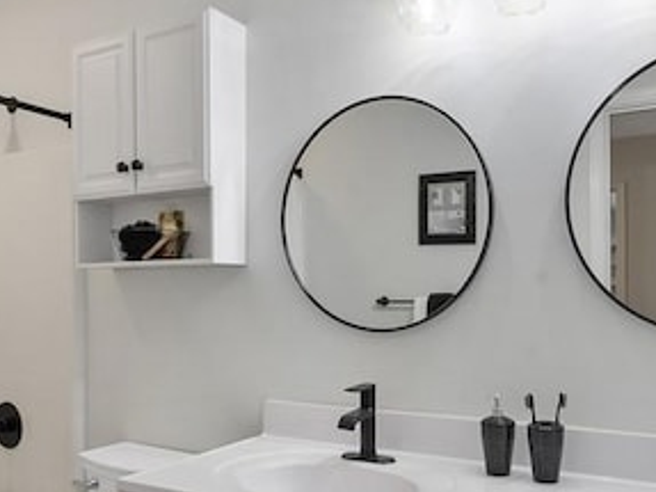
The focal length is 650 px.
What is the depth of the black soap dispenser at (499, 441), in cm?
148.9
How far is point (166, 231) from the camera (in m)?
2.035
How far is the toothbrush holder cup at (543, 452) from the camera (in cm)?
142.9
